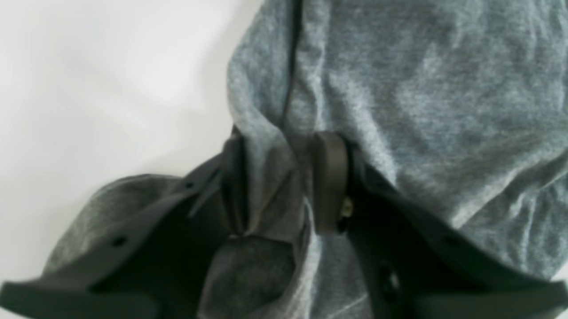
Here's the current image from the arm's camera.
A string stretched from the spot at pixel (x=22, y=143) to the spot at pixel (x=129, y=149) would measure 57 millimeters.
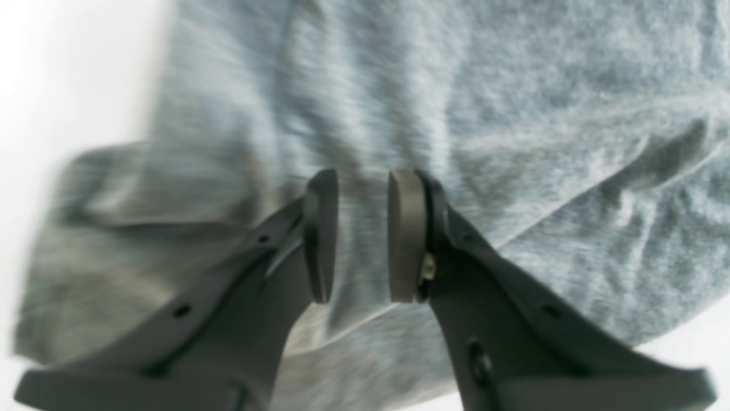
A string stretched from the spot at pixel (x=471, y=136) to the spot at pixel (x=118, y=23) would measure 143 millimeters.
